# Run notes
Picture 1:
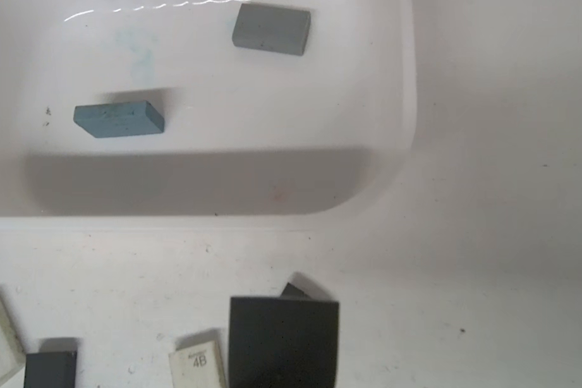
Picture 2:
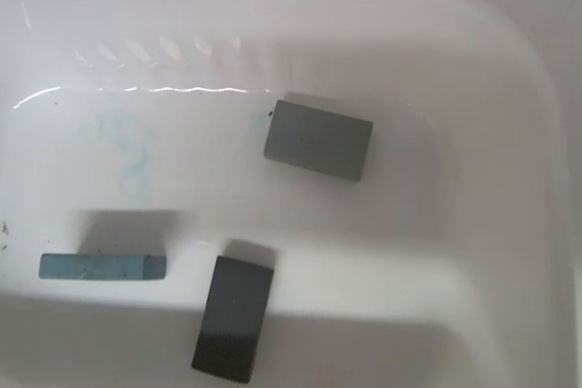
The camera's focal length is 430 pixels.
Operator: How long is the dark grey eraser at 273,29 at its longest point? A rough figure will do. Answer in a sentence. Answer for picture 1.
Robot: Lengthwise, the dark grey eraser at 273,29 comes in at around 46 mm.
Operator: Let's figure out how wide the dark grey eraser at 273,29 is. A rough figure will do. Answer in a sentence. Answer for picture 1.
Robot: Width-wise, the dark grey eraser at 273,29 comes in at 28 mm.
